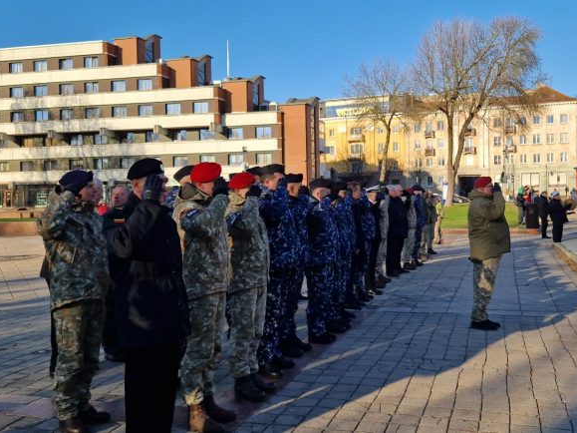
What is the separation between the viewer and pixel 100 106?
212 ft

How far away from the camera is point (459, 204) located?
181 feet

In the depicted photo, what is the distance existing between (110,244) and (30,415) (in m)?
2.05

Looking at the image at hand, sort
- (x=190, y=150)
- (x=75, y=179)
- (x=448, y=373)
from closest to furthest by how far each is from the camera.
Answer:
1. (x=75, y=179)
2. (x=448, y=373)
3. (x=190, y=150)

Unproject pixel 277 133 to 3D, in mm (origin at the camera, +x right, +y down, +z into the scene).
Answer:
(-1077, -8631, 63124)

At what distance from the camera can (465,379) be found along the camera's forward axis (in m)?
5.54

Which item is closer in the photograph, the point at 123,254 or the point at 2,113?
the point at 123,254

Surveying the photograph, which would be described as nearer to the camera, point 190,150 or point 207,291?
point 207,291

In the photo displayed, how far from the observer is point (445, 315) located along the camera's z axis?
28.2ft

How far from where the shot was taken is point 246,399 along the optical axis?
5.15m

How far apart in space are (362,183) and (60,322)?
7.50 m

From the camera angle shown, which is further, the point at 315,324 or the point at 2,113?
the point at 2,113

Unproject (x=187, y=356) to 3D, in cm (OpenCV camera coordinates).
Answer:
(-73, 102, 451)

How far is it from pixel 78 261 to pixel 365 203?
627 cm

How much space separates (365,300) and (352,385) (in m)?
4.46

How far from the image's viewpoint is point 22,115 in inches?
2614

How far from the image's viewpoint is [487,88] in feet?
135

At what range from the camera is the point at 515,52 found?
131 ft

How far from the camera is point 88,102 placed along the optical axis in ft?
212

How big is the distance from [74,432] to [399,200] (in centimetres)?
894

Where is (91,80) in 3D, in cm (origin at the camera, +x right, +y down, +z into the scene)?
(-2023, -1403, 6429)

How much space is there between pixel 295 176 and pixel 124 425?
3084 millimetres

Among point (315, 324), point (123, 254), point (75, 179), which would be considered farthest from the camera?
point (315, 324)
